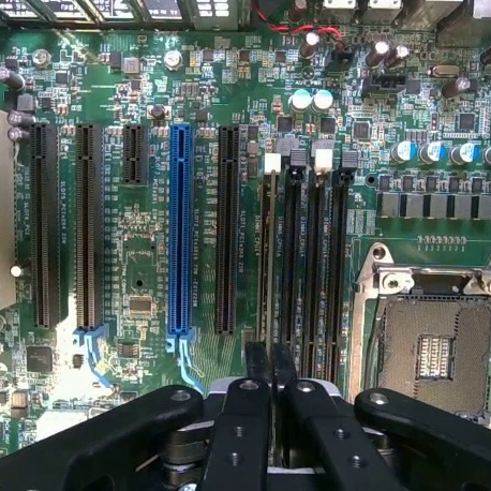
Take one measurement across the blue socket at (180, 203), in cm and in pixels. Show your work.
Real size ≈ 9.1 cm
Edge pixels: (178, 338), (182, 123)
Apparent size = √((182 - 178)² + (338 - 123)²) = 215 px
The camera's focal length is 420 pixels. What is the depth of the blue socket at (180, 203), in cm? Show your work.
Distance from the camera = focal length · real size / apparent size = 420 · 9.1 / 215 = 17.8 cm
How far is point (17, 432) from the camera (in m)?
0.198
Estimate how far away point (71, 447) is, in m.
0.083
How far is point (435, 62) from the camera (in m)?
0.180
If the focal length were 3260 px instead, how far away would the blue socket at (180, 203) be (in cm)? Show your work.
Distance from the camera = focal length · real size / apparent size = 3260 · 9.1 / 215 = 138.0 cm
